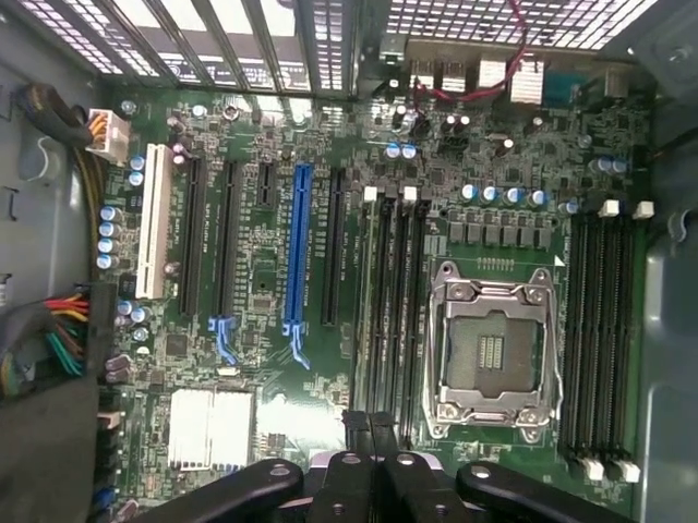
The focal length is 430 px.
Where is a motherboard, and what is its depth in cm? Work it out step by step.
Pixel: (430, 266)
Opposite edges: (120, 295), (640, 304)
Apparent size = √((640 - 120)² + (304 - 295)²) = 520 px
Real size ≈ 30.4 cm
Distance = focal length × real size / apparent size = 430 × 30.4 / 520 = 25.1 cm
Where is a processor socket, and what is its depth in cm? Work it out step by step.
Pixel: (491, 354)
Opposite edges: (490, 425), (498, 281)
Apparent size = √((498 - 490)² + (425 - 281)²) = 144 px
Real size ≈ 8.3 cm
Distance = focal length × real size / apparent size = 430 × 8.3 / 144 = 24.8 cm
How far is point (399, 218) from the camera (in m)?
0.249
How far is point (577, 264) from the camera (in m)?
0.251
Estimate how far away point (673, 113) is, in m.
0.237
